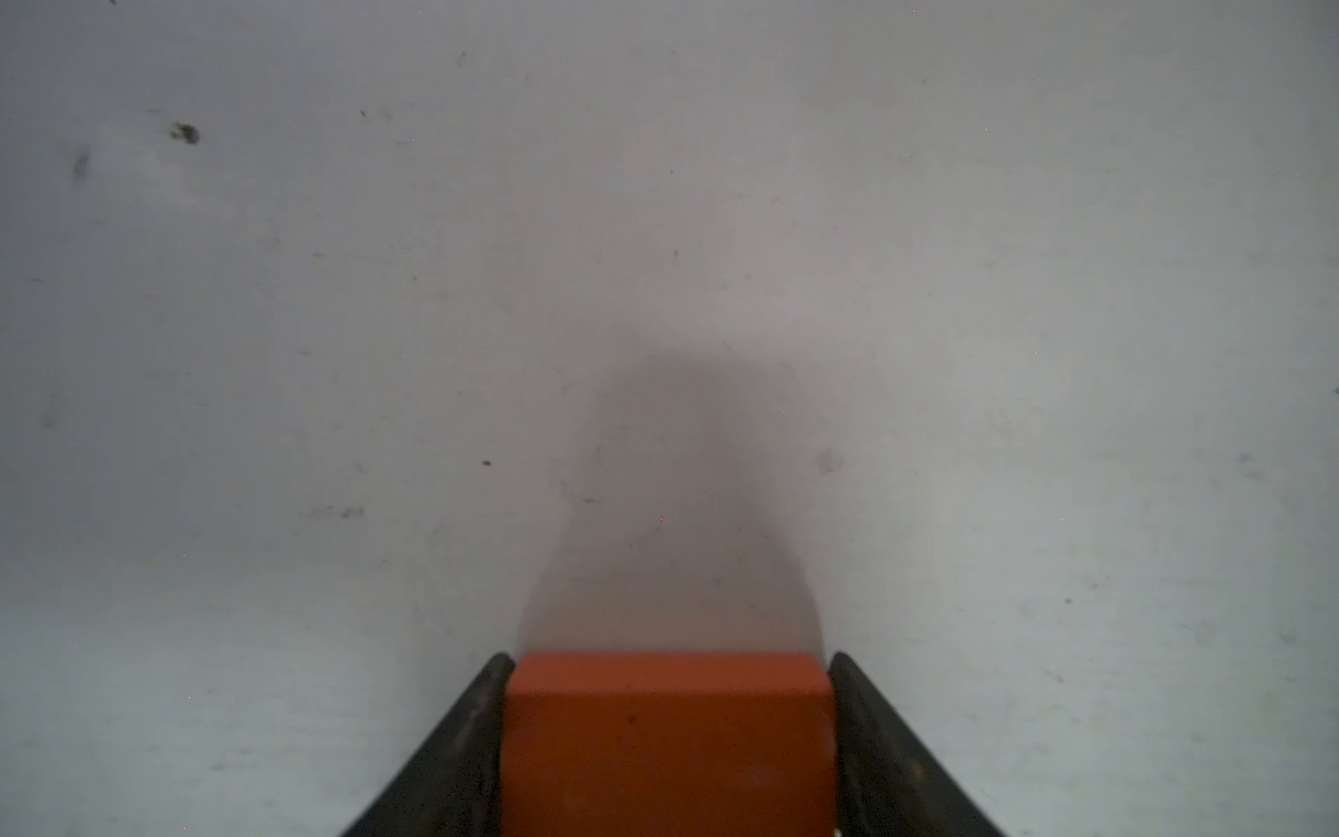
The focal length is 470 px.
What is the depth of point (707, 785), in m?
0.080
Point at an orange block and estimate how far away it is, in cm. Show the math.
Location: (648, 745)
Edge pixels: (502, 745), (835, 745)
Size in the image = 835 - 502 = 333 px
Real size: about 5.7 cm
Distance from the camera = focal length * real size / size in the image = 470 * 5.7 / 333 = 8.0 cm
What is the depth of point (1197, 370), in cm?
9.8
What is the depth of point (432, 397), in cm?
9.9
